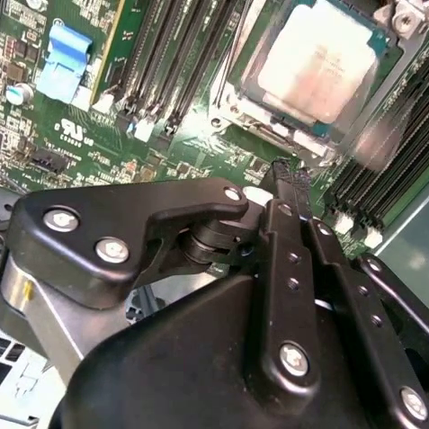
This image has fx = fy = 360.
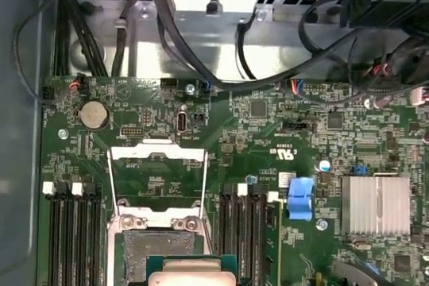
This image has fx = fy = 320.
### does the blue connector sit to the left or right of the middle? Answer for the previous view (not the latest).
Left

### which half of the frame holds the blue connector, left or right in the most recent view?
Right

